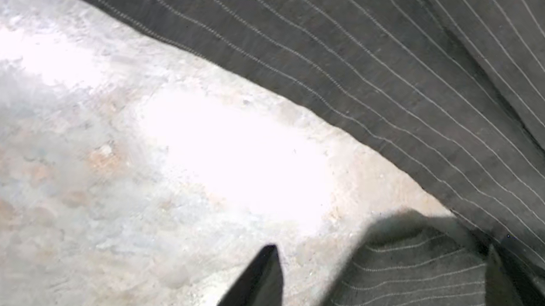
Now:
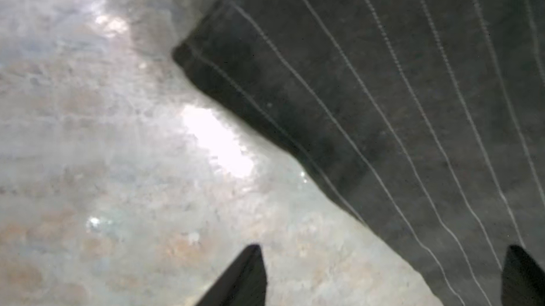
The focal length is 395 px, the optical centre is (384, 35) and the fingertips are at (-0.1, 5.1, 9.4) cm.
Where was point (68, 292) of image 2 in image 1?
[38, 215]
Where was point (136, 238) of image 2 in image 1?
[63, 160]
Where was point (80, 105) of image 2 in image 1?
out of view
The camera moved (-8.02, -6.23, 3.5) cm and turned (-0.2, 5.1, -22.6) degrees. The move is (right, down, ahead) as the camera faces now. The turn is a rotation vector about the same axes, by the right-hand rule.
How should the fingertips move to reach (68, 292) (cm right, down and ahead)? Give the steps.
In image 1: (38, 215)
Lens distortion: small
Corrected for the turn = (38, 215) rotated by (0.2, -5.1, 22.6) degrees = (-77, 63)
Disparity in y = 63 − 292 = -229 px
Pixels from centre = 63 − 35 = 28 px
Depth = (focal length × move down − pixels from centre × move ahead) ÷ disparity = (395 × (-6.23) − 28 × 3.5) ÷ (-229) = (-2460.85 − 98) ÷ (-229) = -2558.85 ÷ (-229) = 11.2 cm
Right of the camera ≈ -9.0 cm
Down from the camera ≈ 6.9 cm
Offset = (right, down, depth) − fingertips = (-9.0, 6.9, 11.2) − (-0.1, 5.1, 9.4) = (-8.9, 1.8, 1.8) cm
Between the fingers? no
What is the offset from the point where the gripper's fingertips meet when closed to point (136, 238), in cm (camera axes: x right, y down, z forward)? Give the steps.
In image 1: (63, 160)
Lens distortion: small
Corrected for the turn = (63, 160) rotated by (0.2, -5.1, 22.6) degrees = (-25, 18)
Disparity in y = 18 − 238 = -220 px
Pixels from centre = 18 − 35 = -17 px
Depth = (focal length × move down − pixels from centre × move ahead) ÷ disparity = (395 × (-6.23) − (-17) × 3.5) ÷ (-220) = (-2460.85 − (-59.5)) ÷ (-220) = -2401.35 ÷ (-220) = 10.9 cm
Right of the camera ≈ -6.9 cm
Down from the camera ≈ 5.3 cm
Offset = (right, down, depth) − fingertips = (-6.9, 5.3, 10.9) − (-0.1, 5.1, 9.4) = (-6.8, 0.2, 1.5) cm
Between the fingers? no
